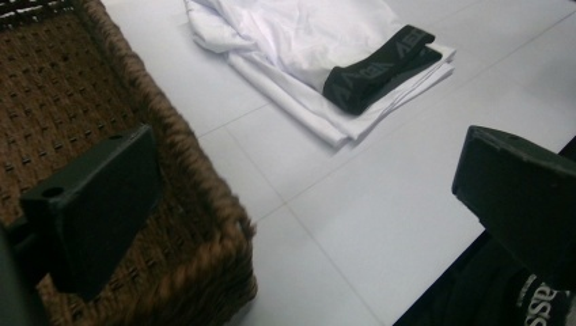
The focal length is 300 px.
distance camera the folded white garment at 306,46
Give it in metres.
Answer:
~0.311 m
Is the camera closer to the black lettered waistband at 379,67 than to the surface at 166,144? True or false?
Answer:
False
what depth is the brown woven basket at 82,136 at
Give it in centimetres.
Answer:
~23.7 cm
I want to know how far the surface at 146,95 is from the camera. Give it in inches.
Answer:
~4.5 in
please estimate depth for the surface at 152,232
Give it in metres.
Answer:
~0.200 m
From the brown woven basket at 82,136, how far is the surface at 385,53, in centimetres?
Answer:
~29.9 cm
